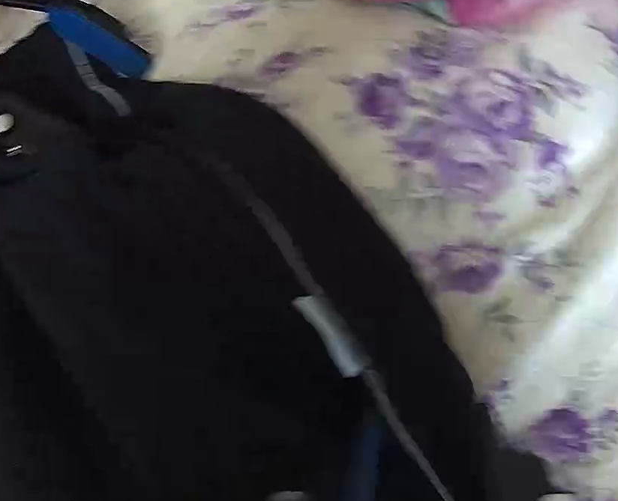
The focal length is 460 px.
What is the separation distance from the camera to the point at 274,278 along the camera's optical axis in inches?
4.95

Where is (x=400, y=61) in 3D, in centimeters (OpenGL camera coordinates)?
(2.8, 6.5, -14.8)

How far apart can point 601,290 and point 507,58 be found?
3.42 inches

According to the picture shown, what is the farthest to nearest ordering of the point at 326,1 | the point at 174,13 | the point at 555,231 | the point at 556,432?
the point at 174,13
the point at 326,1
the point at 555,231
the point at 556,432

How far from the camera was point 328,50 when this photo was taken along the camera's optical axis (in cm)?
15.9

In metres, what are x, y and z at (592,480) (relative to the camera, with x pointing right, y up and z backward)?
(0.072, -0.061, -0.094)

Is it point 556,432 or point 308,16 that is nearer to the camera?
point 556,432

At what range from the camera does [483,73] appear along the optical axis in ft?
0.463

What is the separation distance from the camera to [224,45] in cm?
18.2

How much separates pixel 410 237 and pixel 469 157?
0.105 ft

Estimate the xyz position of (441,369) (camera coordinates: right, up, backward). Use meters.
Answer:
(0.033, -0.030, -0.109)

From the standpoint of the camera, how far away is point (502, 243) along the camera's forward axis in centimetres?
12.5

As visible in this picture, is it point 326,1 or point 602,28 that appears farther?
point 326,1

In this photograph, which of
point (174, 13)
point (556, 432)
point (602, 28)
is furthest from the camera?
point (174, 13)

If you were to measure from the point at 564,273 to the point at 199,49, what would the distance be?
0.170 meters

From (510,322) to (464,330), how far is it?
0.013 meters

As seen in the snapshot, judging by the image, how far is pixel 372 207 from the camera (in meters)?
0.132

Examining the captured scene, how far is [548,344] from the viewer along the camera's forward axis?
112 mm

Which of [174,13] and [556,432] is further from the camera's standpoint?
[174,13]

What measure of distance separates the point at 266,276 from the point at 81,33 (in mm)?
147

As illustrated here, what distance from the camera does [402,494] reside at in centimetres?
10.1

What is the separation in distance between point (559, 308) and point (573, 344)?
0.011m

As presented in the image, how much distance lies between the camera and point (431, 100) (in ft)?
0.459
